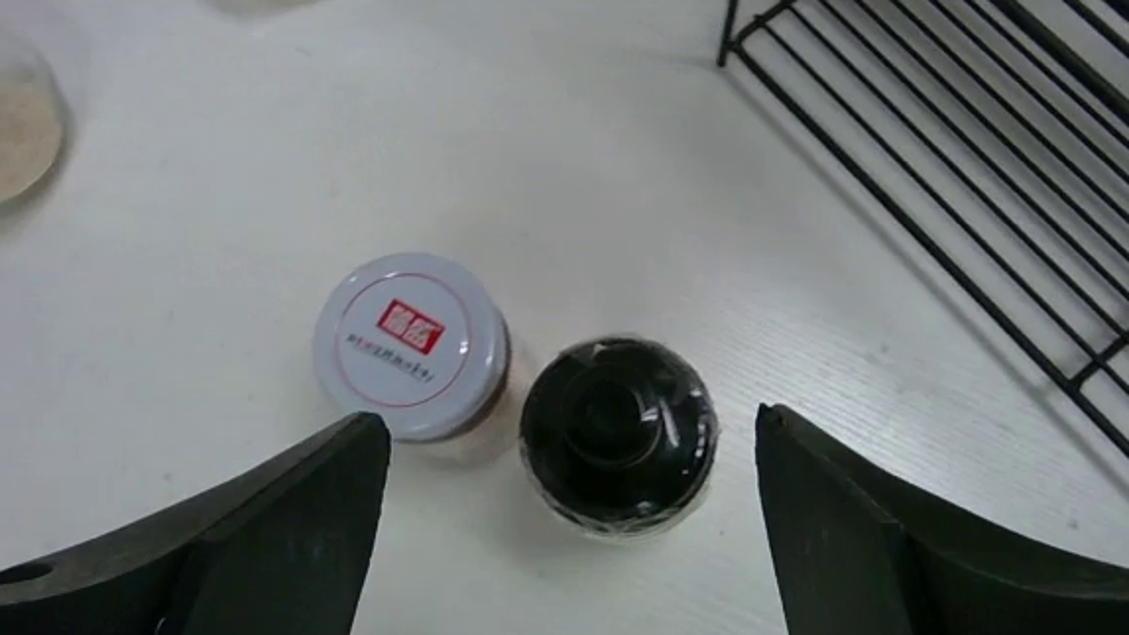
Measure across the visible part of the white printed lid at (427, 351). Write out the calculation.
True size ≈ 6.2 cm
Endpoints: (331, 298), (496, 390)
Size in pixels = √((496 - 331)² + (390 - 298)²) = 189 px
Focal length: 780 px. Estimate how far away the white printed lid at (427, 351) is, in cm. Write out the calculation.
Distance from the camera = focal length · true size / size in pixels = 780 · 6.2 / 189 = 25.6 cm
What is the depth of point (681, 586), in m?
0.315
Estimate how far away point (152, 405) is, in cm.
34.6
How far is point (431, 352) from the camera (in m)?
0.248
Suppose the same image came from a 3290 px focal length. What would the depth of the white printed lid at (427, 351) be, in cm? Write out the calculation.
Distance from the camera = focal length · true size / size in pixels = 3290 · 6.2 / 189 = 107.9 cm
